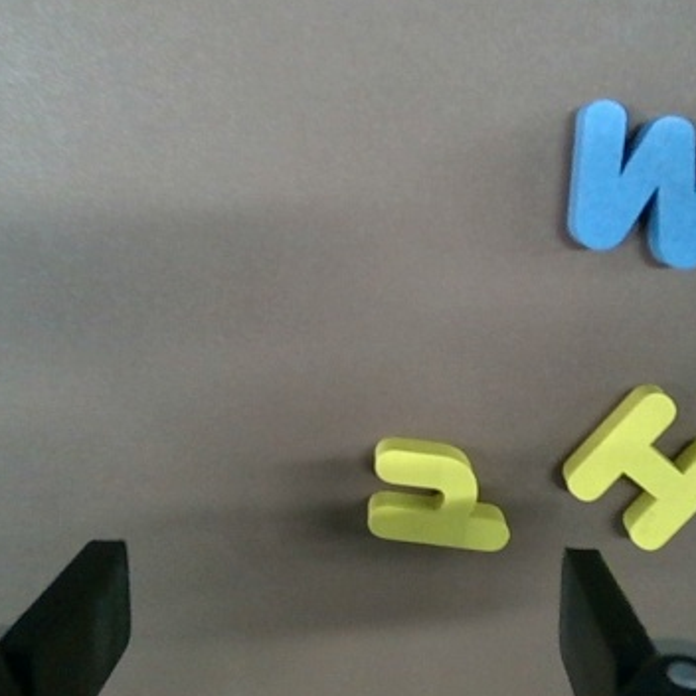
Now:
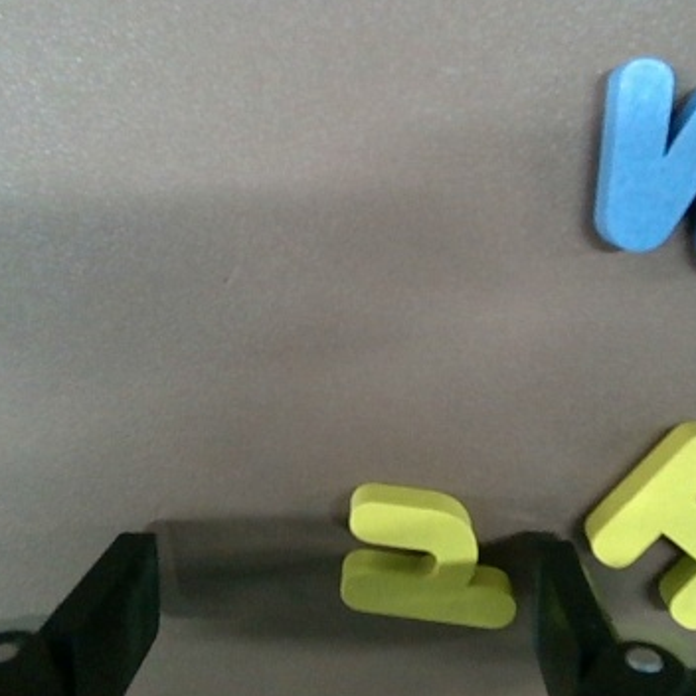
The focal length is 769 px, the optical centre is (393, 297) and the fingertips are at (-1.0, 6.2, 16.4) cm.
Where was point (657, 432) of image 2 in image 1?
[619, 393]
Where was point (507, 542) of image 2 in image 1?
[500, 482]
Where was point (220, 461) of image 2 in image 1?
[268, 418]
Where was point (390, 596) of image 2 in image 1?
[408, 526]
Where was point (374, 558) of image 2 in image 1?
[394, 497]
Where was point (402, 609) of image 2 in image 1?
[417, 537]
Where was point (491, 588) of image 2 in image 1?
[489, 519]
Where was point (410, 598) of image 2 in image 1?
[424, 527]
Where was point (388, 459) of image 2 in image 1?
[404, 416]
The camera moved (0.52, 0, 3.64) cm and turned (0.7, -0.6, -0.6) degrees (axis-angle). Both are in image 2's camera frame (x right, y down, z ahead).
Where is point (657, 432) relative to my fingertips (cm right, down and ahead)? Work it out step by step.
In image 1: (619, 393)
Lens distortion: small
Corrected for the turn = (619, 393) rotated by (-0.7, 0.6, 0.6) degrees = (627, 405)
Parallax in x = 627 - 657 = -30 px
Pixels from centre = 627 - 393 = 234 px
Depth = (focal length * move right - pixels from centre * move ahead) / parallax = (769 * 0.52 - 234 * 3.64) / (-30) = (399.88 - 851.76) / (-30) = -451.88 / (-30) = 15.1 cm
Right of the camera = (x - centre x) * depth / focal length = (657 - 393) * 15.1 / 769 = 5.2 cm
Down from the camera = (y - centre y) * depth / focal length = (432 - 297) * 15.1 / 769 = 2.7 cm
Offset = (right, down, depth) - fingertips = (5.2, 2.7, 15.1) - (-1.0, 6.2, 16.4) = (6.2, -3.5, -1.3) cm
If I closed now, would that point be between the fingertips? no
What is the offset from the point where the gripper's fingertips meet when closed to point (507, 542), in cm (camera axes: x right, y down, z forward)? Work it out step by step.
In image 1: (500, 482)
Lens distortion: small
Corrected for the turn = (500, 482) rotated by (-0.7, 0.6, 0.6) degrees = (507, 493)
Parallax in y = 493 - 542 = -49 px
Pixels from centre = 493 - 297 = 196 px
Depth = (focal length * move down - pixels from centre * move ahead) / parallax = (769 * 0 - 196 * 3.64) / (-49) = (0 - 713.44) / (-49) = -713.44 / (-49) = 14.6 cm
Right of the camera = (x - centre x) * depth / focal length = (507 - 393) * 14.6 / 769 = 2.2 cm
Down from the camera = (y - centre y) * depth / focal length = (542 - 297) * 14.6 / 769 = 4.7 cm
Offset = (right, down, depth) - fingertips = (2.2, 4.7, 14.6) - (-1.0, 6.2, 16.4) = (3.2, -1.5, -1.8) cm
If I closed now, would that point be between the fingertips? maybe
